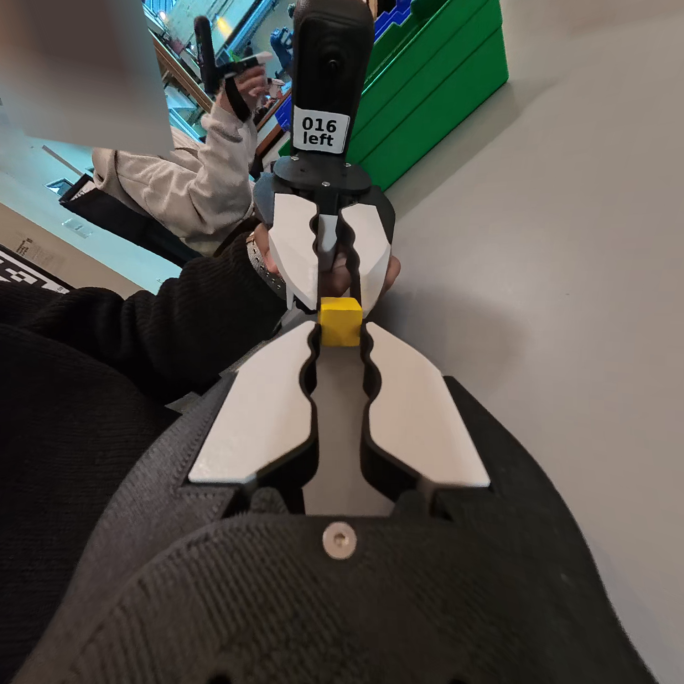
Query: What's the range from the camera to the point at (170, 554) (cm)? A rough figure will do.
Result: Approximately 5 cm
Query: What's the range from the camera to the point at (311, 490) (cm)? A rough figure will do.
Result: Approximately 21 cm
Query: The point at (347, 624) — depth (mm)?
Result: Approximately 41 mm
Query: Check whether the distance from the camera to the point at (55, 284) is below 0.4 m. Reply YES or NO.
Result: NO
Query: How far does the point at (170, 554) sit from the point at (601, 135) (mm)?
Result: Approximately 325 mm
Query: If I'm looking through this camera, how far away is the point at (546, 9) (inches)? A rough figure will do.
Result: Approximately 14 in
